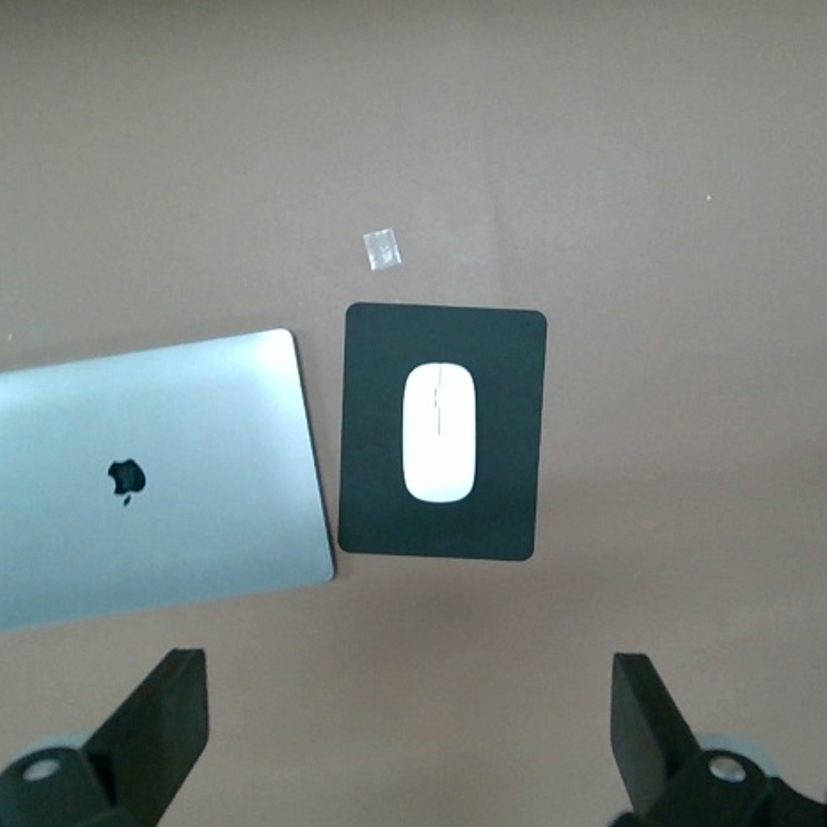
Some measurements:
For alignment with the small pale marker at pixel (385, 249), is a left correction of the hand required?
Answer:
Yes.
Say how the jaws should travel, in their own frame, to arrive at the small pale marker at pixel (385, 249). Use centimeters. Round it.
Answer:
5 centimeters left, then 16 centimeters up, then 40 centimeters forward.
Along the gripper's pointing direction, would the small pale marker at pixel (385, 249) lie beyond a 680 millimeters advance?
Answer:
No.
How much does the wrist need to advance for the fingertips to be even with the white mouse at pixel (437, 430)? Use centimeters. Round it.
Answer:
Approximately 40 centimeters.
